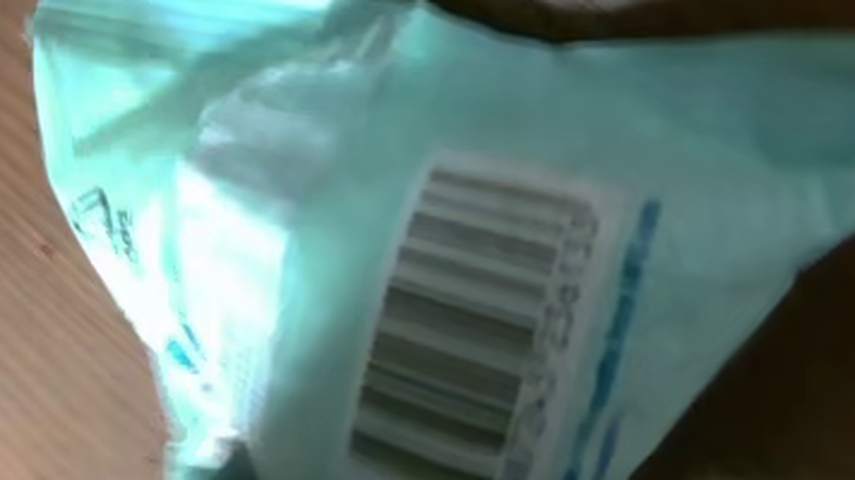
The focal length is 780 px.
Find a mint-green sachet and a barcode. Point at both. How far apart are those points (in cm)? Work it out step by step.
Mint-green sachet: at (445, 231), depth ≈ 6.7 cm
Barcode: at (483, 284), depth ≈ 6.5 cm
Offset across the image ≈ 0.5 cm
Depth offset = 6.7 - 6.5 = 0.2 cm
Total distance = √(offset across the image² + depth offset²) = √(0.5² + 0.2²) = 0.5 cm
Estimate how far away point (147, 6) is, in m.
0.091
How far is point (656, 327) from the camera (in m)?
0.066
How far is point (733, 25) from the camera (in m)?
0.068
